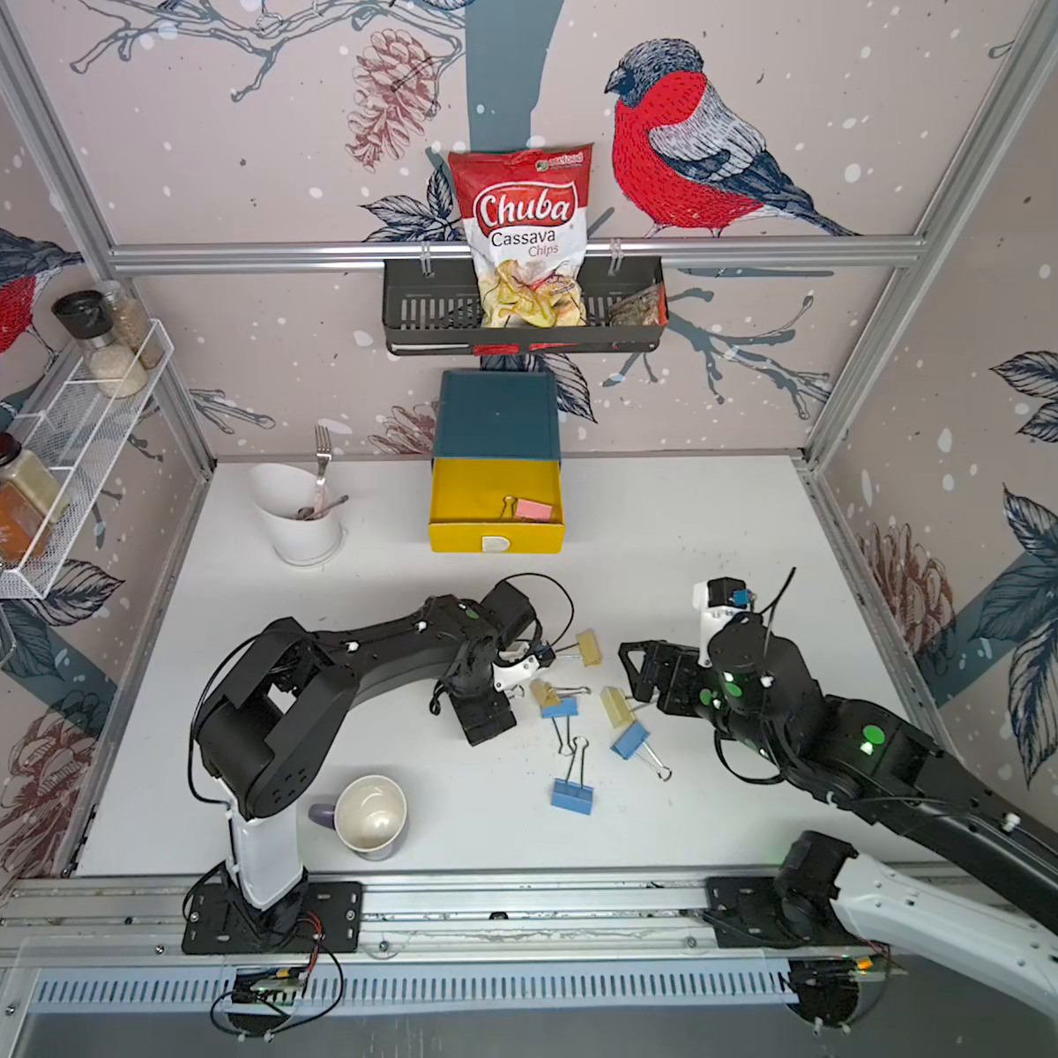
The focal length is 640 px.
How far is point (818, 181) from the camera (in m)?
0.903
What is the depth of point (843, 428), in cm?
118.8
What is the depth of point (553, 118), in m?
0.848
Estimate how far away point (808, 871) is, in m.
0.660
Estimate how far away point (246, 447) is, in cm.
125.9
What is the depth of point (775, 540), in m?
1.105
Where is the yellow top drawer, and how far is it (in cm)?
(473, 502), 94.9 cm
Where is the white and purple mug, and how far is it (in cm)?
(368, 815), 81.5 cm
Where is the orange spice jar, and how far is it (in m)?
(10, 522), 0.653 m
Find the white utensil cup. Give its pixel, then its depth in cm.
(278, 491), 103.3 cm
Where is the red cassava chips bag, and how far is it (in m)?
(525, 209), 0.819 m
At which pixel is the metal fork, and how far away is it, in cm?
(323, 438), 104.3 cm
